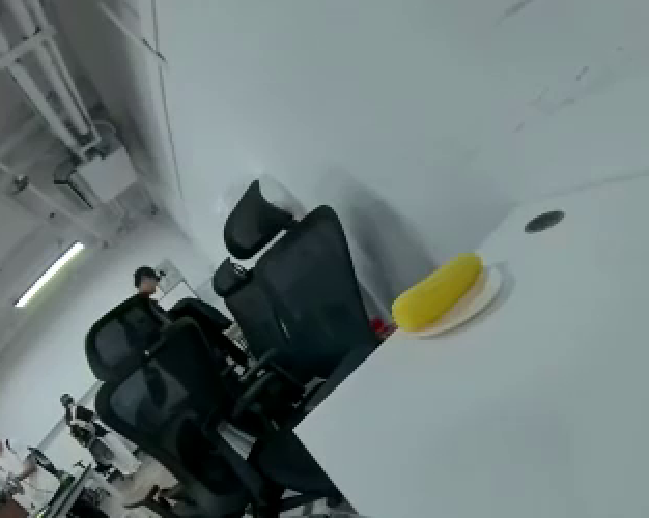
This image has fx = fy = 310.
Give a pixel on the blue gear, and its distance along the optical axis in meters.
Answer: No blue gear in this image.
Please give distance of the point at (227, 432) from the point at (376, 106). I need it in meters.
Answer: 1.148 meters.
Depth of the point at (538, 220) from the viewer (meters)?
Answer: 0.500 meters.
Estimate depth: the corn. I need it in meters.
Answer: 0.414 meters.
